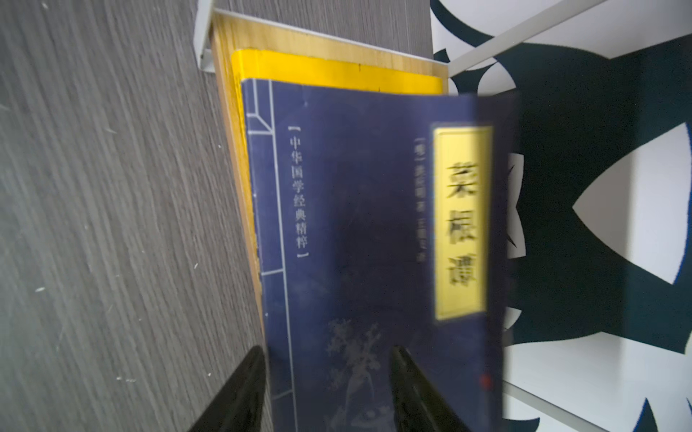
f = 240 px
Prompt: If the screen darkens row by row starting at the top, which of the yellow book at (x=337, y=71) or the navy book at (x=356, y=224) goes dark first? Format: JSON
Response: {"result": "the yellow book"}

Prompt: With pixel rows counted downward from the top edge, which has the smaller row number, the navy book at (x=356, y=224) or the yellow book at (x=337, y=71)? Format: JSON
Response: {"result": "the yellow book"}

